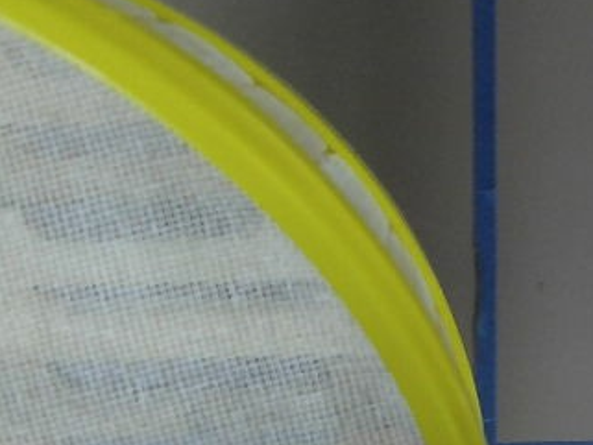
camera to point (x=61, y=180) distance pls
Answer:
about 0.153 m
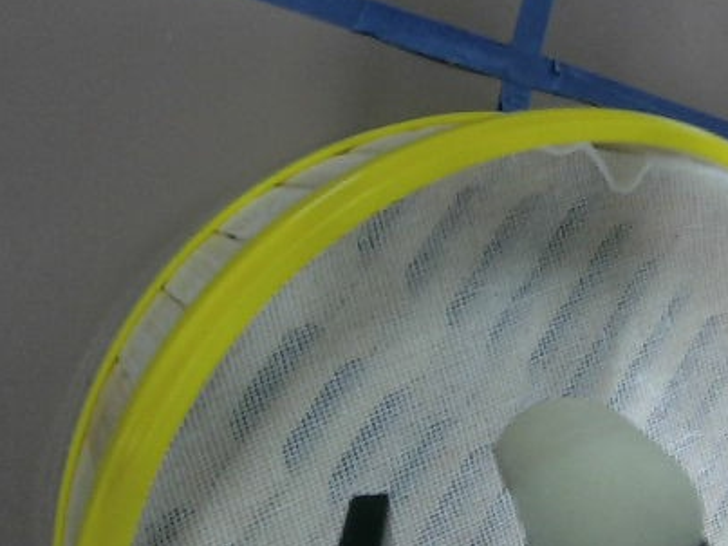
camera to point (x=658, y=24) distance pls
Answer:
about 0.249 m
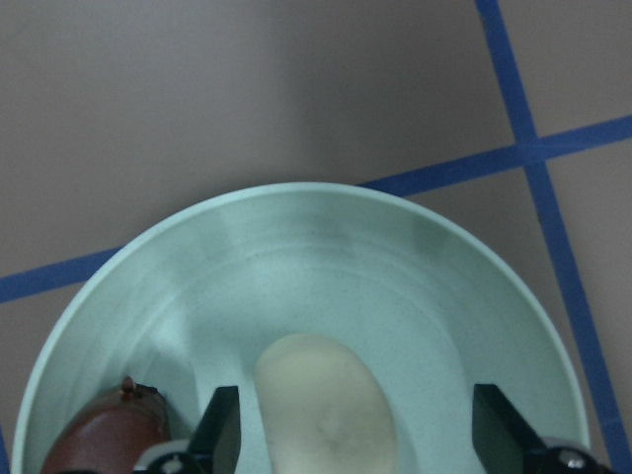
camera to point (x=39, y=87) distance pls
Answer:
about 0.185 m
